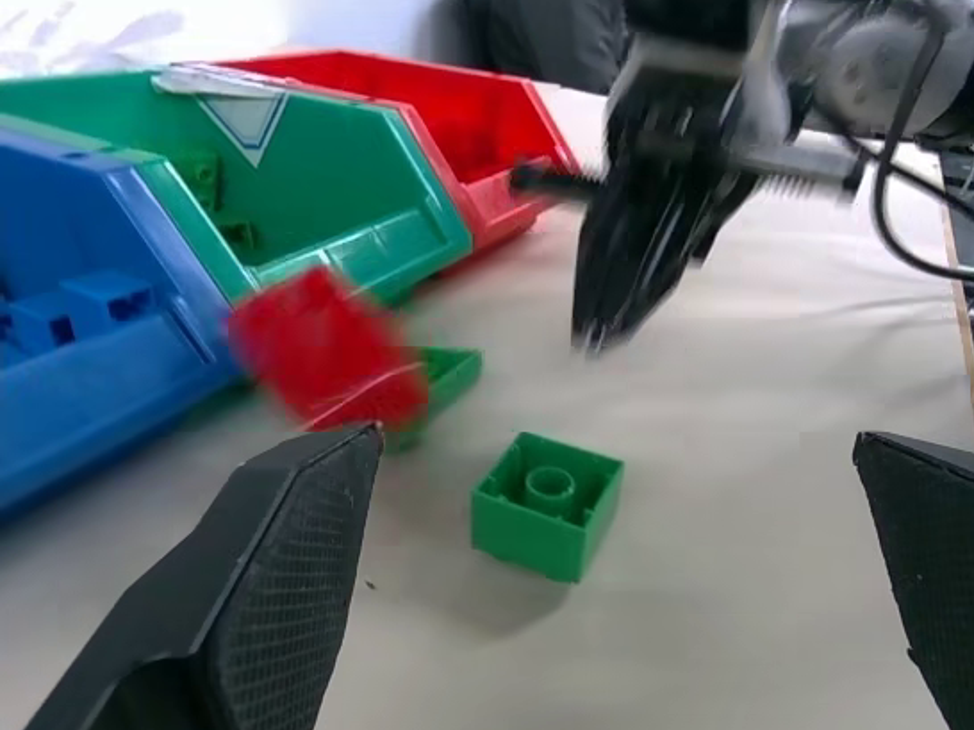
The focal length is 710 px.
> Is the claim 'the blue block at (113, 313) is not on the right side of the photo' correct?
yes
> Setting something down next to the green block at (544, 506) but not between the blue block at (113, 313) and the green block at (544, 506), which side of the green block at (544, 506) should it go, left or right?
right
